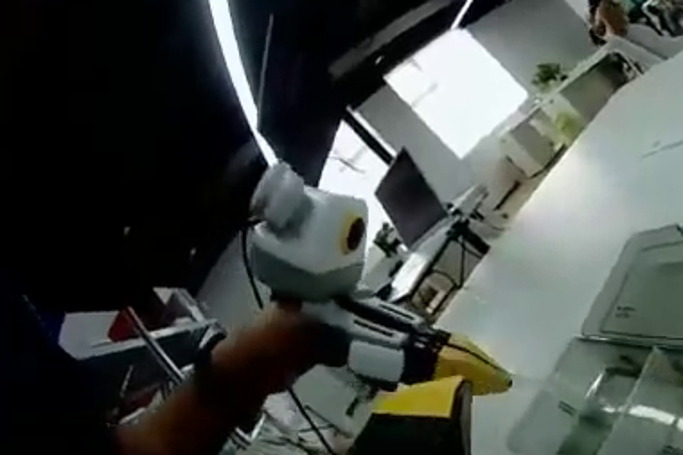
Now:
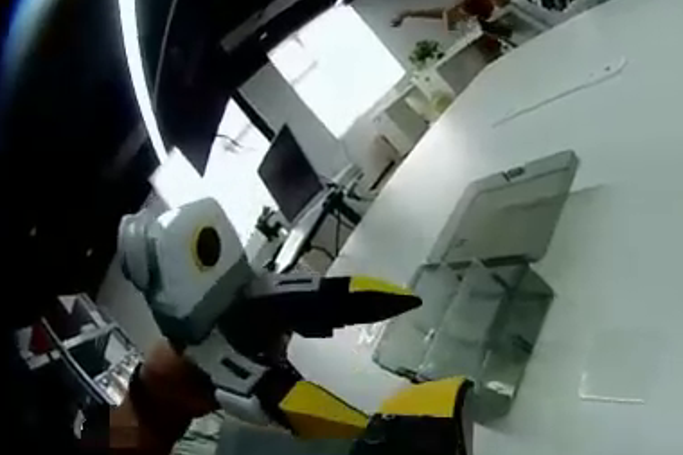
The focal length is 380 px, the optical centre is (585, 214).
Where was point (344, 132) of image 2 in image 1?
[467, 152]
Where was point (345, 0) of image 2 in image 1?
[461, 25]
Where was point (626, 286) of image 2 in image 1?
out of view
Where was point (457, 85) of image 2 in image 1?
[584, 109]
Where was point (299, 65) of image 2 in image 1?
[417, 87]
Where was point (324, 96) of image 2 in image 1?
[445, 117]
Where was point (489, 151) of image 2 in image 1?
[641, 188]
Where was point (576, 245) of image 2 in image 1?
out of view
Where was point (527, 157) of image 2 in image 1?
out of view
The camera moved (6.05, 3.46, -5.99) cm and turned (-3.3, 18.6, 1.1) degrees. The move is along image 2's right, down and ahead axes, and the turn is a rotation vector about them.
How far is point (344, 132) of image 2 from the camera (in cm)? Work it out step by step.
Match in image 1: (467, 152)
Lens distortion: too large to triangulate
Estimated depth ≈ 407.2 cm
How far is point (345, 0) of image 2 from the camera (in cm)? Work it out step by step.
Match in image 1: (461, 25)
Lens distortion: too large to triangulate
Estimated depth ≈ 399.8 cm
